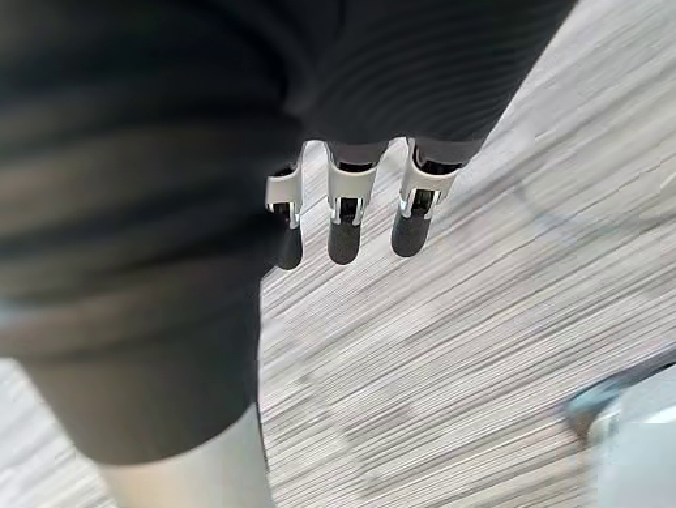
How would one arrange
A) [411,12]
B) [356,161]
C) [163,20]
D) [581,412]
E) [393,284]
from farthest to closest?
[393,284] → [581,412] → [356,161] → [411,12] → [163,20]

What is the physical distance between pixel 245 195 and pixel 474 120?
62 millimetres

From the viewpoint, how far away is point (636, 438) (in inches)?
17.37

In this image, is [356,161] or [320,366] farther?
[320,366]

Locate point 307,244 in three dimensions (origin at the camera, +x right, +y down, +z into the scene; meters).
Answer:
(-0.051, -0.014, 0.653)

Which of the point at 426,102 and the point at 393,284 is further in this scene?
the point at 393,284

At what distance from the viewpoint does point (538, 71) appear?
1.790 ft

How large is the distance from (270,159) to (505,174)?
540 mm

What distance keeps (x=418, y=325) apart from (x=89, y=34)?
55.6cm

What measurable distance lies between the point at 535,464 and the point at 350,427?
0.817ft

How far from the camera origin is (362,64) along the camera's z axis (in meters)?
0.072

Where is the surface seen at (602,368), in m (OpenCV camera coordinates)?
(0.309, 0.136, 0.472)

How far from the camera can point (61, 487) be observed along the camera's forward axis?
0.802 m

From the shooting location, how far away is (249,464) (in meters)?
0.070

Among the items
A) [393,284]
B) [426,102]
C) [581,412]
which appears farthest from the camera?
[393,284]

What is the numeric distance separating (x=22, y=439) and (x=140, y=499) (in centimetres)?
115.9

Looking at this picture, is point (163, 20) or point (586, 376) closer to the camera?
point (163, 20)

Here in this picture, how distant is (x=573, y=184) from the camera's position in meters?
0.512

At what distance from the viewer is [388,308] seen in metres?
0.585

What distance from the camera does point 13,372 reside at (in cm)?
91.1

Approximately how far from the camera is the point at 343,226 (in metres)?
0.174

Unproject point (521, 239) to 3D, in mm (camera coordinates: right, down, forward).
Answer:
(234, -16, 527)

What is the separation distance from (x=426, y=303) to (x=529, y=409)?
184 millimetres
